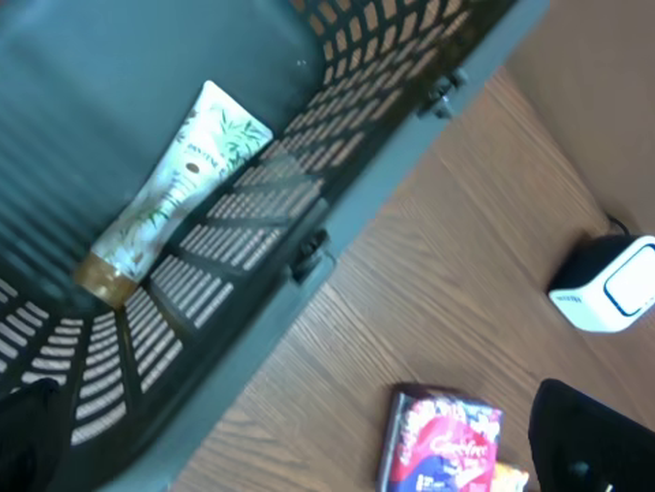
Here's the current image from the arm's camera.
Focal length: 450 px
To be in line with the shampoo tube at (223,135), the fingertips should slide 2.3 inches to the left.
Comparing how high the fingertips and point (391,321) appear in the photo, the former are lower.
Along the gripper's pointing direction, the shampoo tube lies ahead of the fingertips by 12.8 inches.
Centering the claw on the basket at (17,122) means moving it 9.0 inches to the left and 0.2 inches up.
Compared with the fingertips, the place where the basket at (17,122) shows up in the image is higher.
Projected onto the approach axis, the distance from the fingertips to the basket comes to 12.0 inches.
